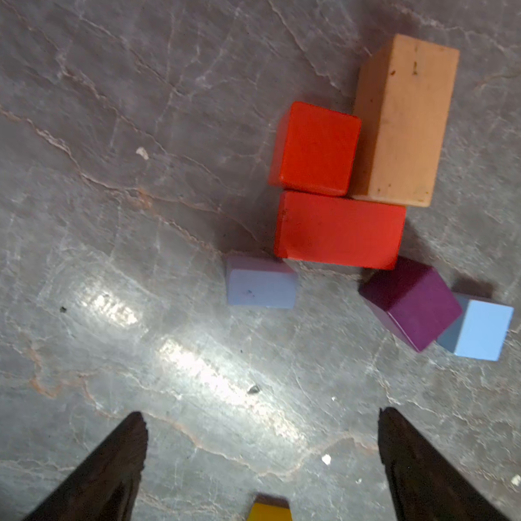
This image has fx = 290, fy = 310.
Prompt: Gripper-to-purple block at pixel column 410, row 302 alignment offset, please.
Response: 7 cm to the right, 1 cm up.

Prompt: Is the gripper more to the left than the red brick at pixel column 338, row 230 is? Yes or no?
Response: Yes.

Prompt: what in-plane offset gets the end effector aligned with the pale blue cube at pixel column 263, row 288 in the wrist cam view
Response: 0 cm to the right, 2 cm up.

Prompt: I'm the arm. In my wrist camera, how far is the red brick at pixel column 338, row 230 above or below where I'm pointing?
Response: 4 cm up.

Prompt: What is the depth value of the purple block at pixel column 410, row 302?
Response: 13 cm.

